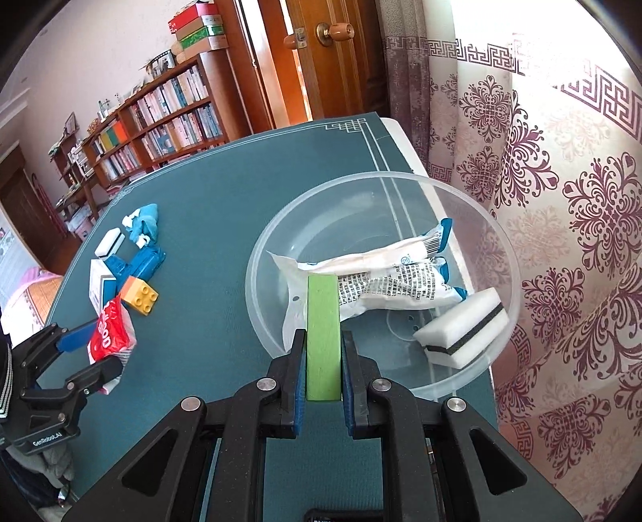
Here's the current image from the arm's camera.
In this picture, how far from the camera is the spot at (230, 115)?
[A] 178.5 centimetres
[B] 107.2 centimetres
[B]

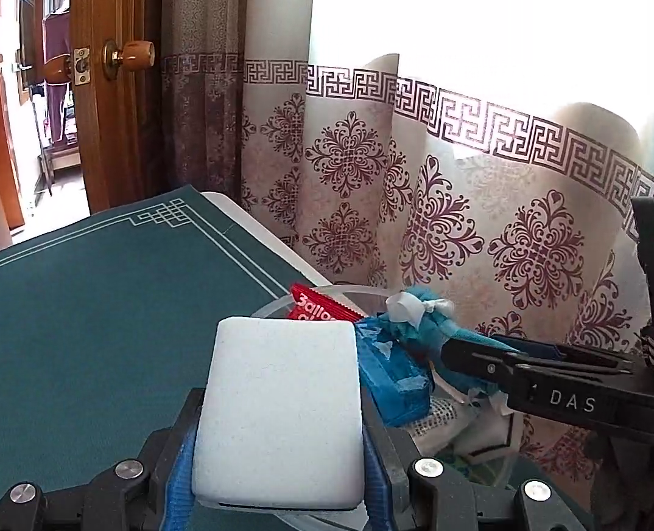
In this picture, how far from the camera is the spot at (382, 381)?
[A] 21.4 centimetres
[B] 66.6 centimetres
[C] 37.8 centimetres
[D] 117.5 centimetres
[A]

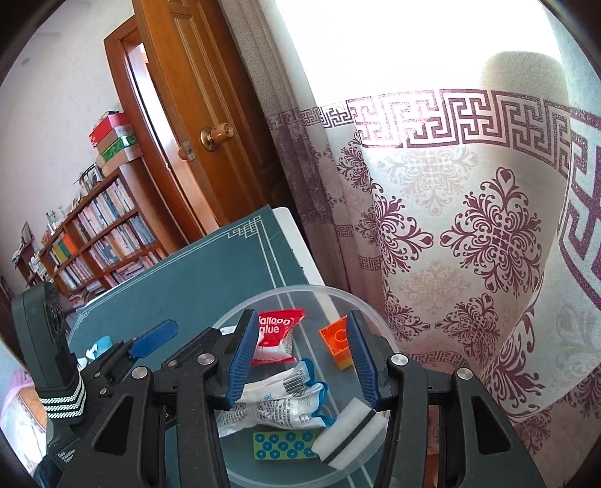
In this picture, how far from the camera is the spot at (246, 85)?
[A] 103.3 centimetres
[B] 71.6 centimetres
[B]

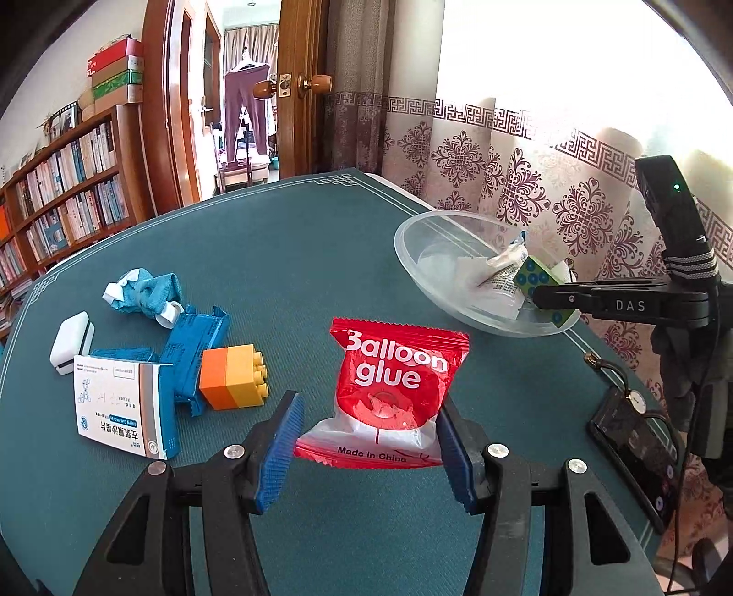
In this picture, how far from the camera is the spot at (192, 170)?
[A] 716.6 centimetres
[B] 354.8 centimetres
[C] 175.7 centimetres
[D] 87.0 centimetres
[C]

